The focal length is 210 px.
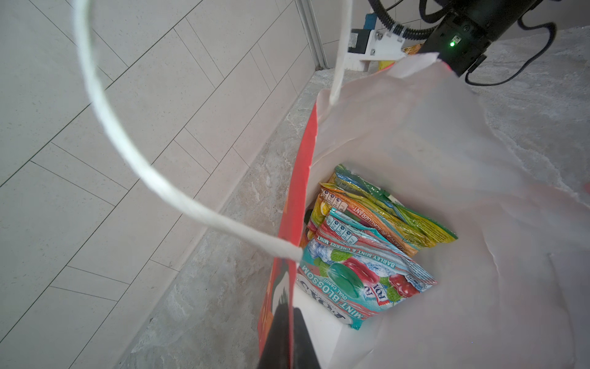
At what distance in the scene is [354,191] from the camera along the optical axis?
0.284 m

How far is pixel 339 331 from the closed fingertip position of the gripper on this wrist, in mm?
261

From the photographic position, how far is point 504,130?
353 mm

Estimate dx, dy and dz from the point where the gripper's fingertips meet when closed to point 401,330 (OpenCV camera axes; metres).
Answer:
(0.152, 0.113, 0.172)

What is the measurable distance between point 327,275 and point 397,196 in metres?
0.143

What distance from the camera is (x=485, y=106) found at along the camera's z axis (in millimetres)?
391

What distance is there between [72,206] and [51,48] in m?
0.240

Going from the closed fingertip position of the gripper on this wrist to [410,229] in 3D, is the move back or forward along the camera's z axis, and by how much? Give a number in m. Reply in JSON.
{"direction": "forward", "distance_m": 0.173}

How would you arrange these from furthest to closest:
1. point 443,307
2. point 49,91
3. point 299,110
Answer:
1. point 299,110
2. point 49,91
3. point 443,307

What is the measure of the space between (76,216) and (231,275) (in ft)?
0.993

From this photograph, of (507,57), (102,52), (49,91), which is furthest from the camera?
(507,57)

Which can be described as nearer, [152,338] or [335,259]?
[335,259]

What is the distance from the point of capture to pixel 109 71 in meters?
0.376

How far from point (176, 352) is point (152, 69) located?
1.750 feet

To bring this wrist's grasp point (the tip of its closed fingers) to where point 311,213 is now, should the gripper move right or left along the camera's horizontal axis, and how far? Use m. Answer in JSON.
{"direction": "right", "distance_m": 0.039}

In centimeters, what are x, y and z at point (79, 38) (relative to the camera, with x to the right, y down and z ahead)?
(-34.2, -24.6, 34.2)

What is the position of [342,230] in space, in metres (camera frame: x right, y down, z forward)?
(0.074, 0.043, 0.268)

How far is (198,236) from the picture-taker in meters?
0.564

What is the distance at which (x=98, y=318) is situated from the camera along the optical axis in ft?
1.413

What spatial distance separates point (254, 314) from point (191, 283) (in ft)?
0.651

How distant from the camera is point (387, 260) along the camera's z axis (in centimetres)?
26.0

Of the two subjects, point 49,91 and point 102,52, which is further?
point 102,52

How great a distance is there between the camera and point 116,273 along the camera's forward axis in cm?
44.0

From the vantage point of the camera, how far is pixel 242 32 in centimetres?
54.9

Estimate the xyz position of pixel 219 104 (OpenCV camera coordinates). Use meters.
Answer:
(-0.175, -0.224, 0.543)

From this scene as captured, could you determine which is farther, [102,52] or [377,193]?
[102,52]

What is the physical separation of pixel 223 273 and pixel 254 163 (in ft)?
1.004
